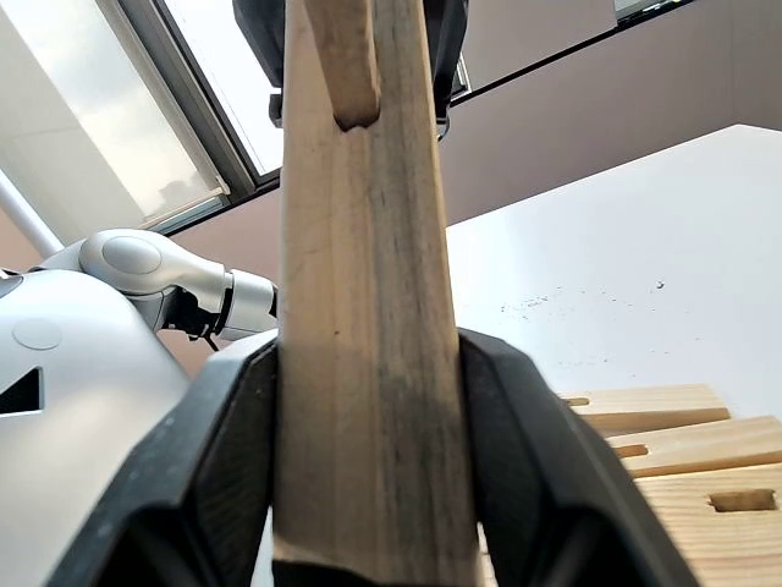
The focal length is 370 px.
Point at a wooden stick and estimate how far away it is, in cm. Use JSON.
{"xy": [373, 495], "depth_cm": 7.4}
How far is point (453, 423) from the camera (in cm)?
7.7
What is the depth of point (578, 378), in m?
0.388
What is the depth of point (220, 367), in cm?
7.3
